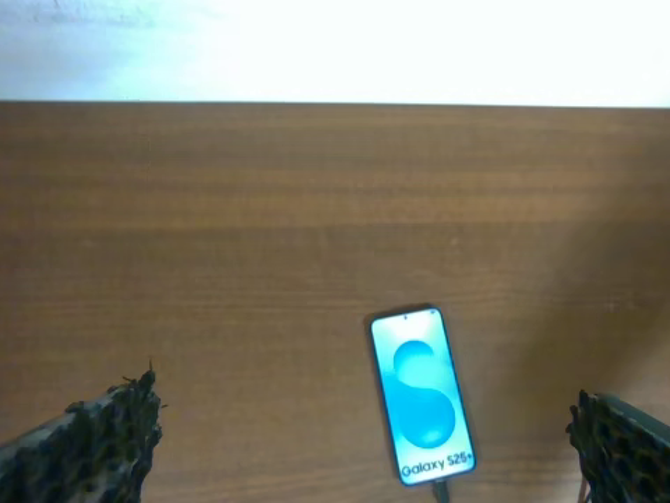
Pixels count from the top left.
Could you estimate how far the phone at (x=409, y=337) is from the fingertips of the gripper?
approx. 36.8 centimetres
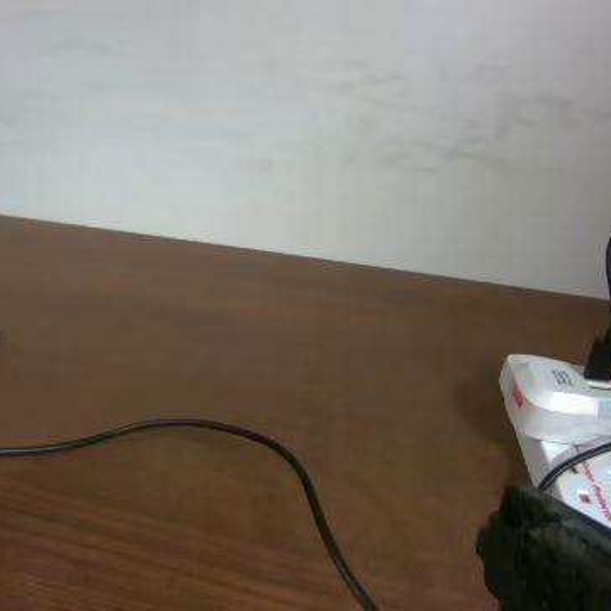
Could you estimate how far the white adapter at (x=571, y=413) is from the fingertips of the gripper?
approx. 30.7 centimetres
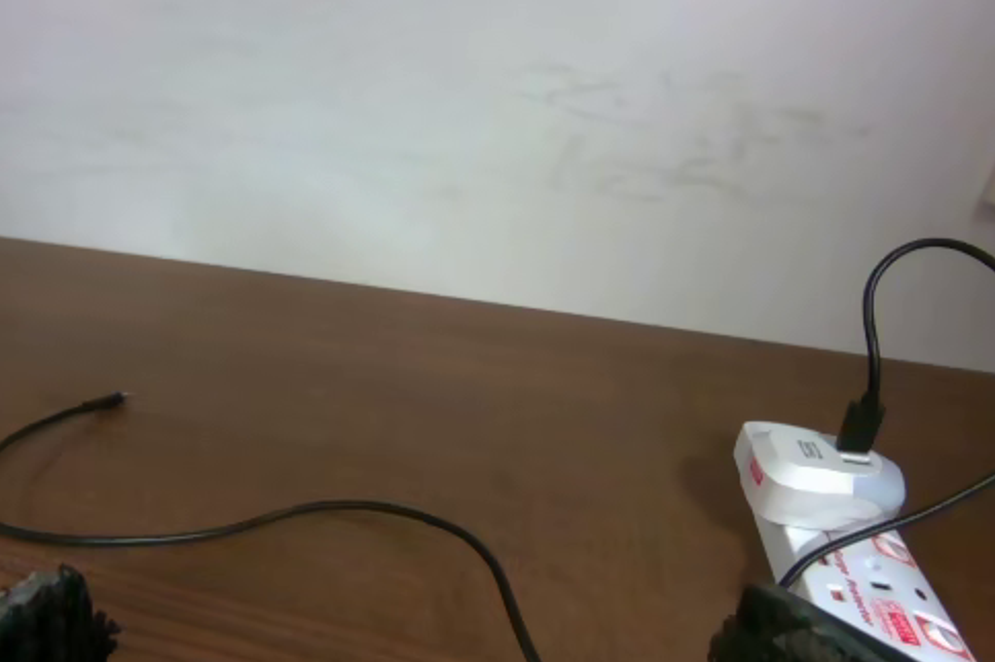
Could you estimate how far the white adapter is from the fingertips of the gripper?
approx. 30.7 centimetres
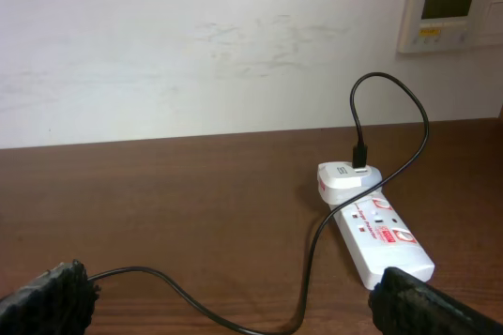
Could you estimate how far the white adapter is from the fingertips of the gripper?
approx. 25.4 centimetres
